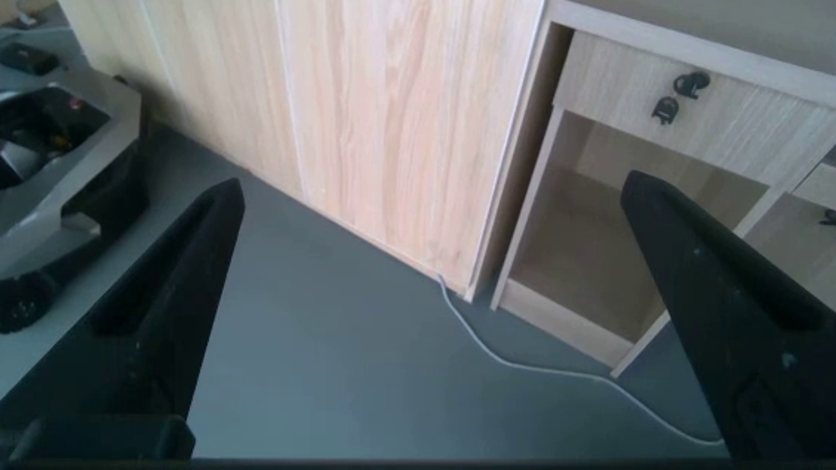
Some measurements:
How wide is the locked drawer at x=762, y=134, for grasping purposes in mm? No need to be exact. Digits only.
101
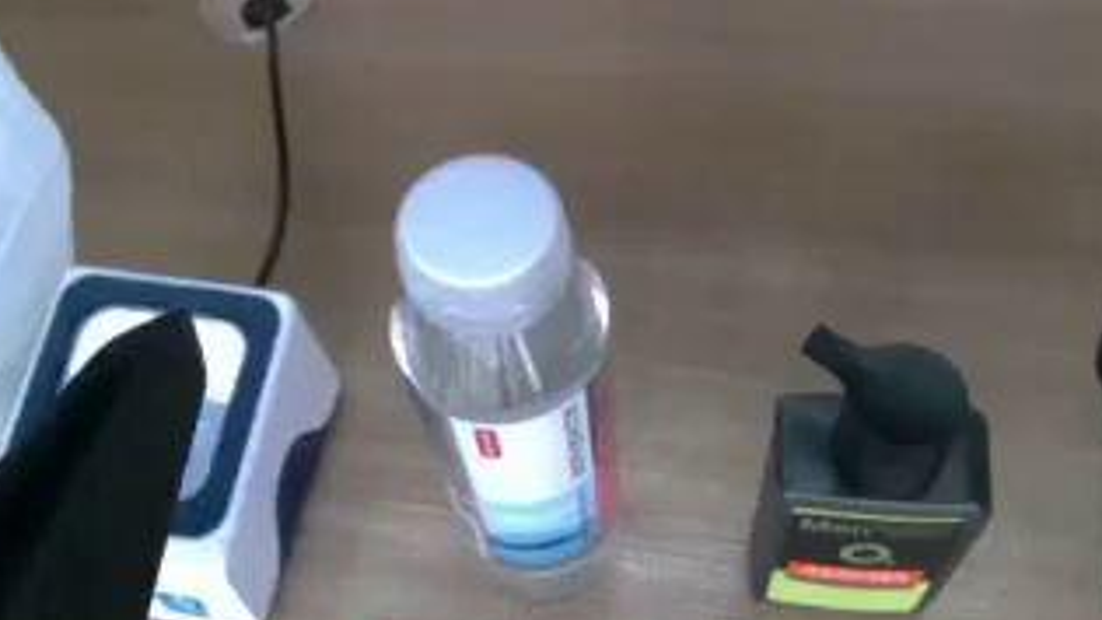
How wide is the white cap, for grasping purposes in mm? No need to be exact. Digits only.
41
